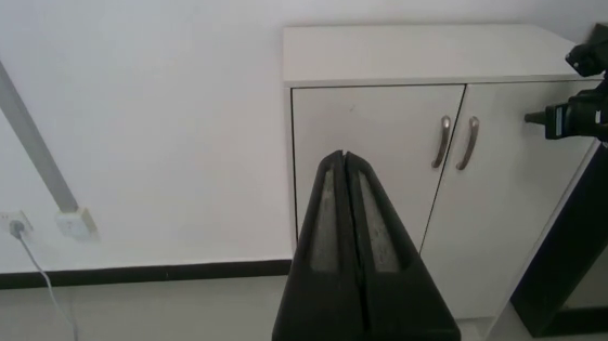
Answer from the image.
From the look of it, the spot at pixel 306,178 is 528 millimeters from the camera.
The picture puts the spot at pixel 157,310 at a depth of 1027 millimeters.
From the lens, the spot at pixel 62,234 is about 969 millimeters away.
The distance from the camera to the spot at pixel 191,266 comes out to 1059 millimeters.
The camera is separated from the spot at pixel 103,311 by 1029 millimeters.
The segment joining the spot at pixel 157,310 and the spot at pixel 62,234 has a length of 329 millimeters.
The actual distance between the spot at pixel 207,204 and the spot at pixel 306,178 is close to 481 millimeters.
